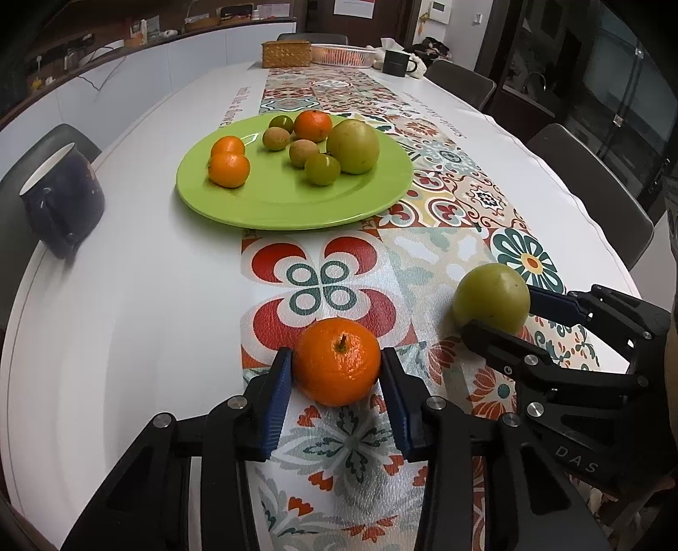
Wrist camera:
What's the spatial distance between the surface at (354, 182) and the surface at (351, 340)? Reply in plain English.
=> I get 15.4 cm.
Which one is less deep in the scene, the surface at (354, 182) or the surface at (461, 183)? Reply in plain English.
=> That's the surface at (354, 182).
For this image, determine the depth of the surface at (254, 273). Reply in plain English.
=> The camera is 15.8 cm from the surface at (254, 273).
